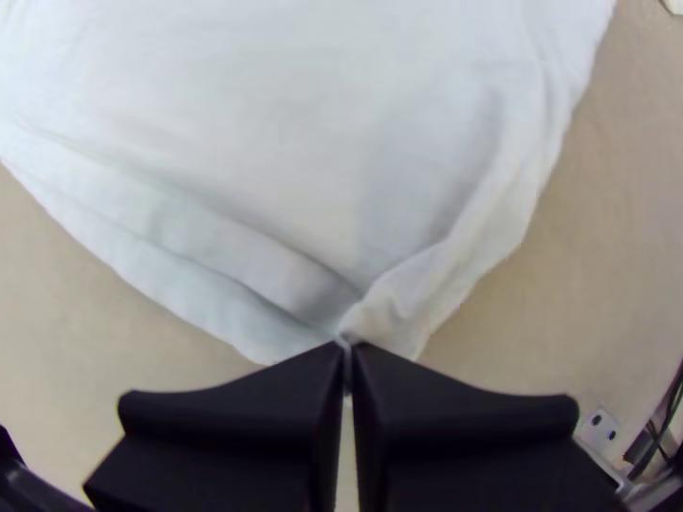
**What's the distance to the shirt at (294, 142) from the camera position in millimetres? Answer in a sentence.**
The camera is 117 mm from the shirt at (294, 142).

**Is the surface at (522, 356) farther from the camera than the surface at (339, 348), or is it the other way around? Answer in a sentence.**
The surface at (522, 356) is farther.

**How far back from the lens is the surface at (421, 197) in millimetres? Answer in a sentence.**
That's 121 mm.

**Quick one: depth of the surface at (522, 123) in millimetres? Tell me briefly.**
Somewhere near 116 mm.

